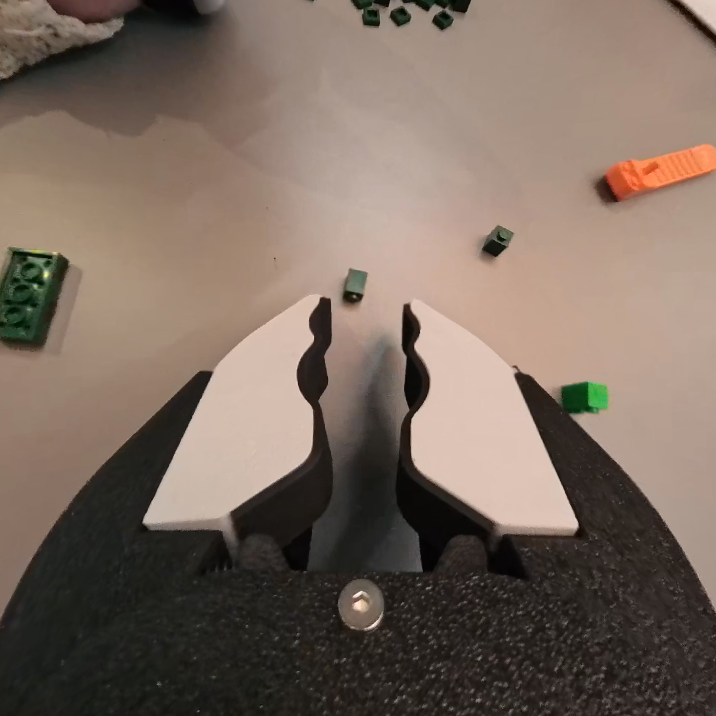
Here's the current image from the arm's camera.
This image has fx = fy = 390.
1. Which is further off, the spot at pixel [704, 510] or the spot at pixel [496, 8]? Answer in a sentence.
The spot at pixel [496, 8] is further.
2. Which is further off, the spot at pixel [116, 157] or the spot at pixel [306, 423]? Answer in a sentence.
The spot at pixel [116, 157] is further.
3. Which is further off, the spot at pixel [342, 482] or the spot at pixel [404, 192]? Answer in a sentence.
The spot at pixel [404, 192] is further.
